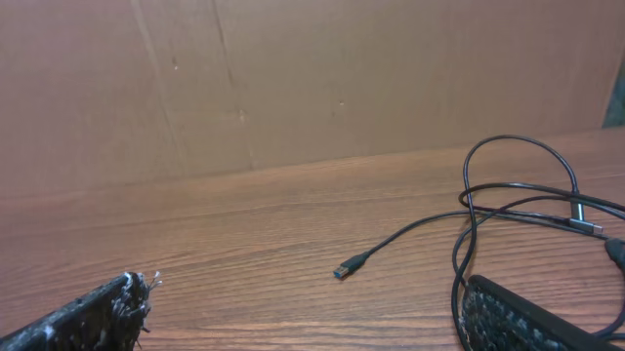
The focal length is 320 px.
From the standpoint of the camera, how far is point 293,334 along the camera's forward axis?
0.962 ft

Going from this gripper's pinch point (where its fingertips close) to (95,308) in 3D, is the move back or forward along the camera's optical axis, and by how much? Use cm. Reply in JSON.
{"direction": "back", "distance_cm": 2.2}

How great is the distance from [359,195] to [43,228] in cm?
56.7

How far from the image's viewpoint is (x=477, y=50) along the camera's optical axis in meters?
0.54

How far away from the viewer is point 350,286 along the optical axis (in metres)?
0.34

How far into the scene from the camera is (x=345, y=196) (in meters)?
0.51

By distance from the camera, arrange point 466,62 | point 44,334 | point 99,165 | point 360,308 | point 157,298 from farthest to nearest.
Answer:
point 99,165, point 466,62, point 157,298, point 360,308, point 44,334

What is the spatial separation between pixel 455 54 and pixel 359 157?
24.8cm

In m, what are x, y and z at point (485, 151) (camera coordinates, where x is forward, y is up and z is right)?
(0.574, 0.041, 0.321)

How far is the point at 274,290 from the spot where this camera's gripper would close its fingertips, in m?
0.27

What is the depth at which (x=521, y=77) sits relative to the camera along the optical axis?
0.56 meters

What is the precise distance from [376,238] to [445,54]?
0.36 meters

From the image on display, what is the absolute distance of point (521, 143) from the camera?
1.904 feet

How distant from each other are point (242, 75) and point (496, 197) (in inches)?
18.24

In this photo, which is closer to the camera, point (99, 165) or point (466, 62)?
point (466, 62)

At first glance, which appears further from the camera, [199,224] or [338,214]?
[199,224]

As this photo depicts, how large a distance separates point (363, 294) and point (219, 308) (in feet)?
0.50

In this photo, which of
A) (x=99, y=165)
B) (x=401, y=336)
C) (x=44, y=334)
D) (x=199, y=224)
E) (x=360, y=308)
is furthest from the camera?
(x=99, y=165)

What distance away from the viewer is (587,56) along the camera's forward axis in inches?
21.07

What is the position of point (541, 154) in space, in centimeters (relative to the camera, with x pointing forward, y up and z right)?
(53.0, 3.3, 39.2)

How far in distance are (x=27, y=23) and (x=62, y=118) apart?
173 millimetres

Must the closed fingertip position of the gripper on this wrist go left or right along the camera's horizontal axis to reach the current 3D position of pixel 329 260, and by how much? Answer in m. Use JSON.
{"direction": "right", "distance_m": 0.024}

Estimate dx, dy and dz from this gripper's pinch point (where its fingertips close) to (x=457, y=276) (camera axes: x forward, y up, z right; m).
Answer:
(0.202, -0.062, 0.139)

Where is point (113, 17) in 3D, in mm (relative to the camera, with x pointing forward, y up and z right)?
(551, 277, -344)

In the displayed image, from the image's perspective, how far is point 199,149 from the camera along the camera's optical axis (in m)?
0.65

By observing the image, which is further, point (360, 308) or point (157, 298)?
point (157, 298)

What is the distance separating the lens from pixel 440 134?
0.61 metres
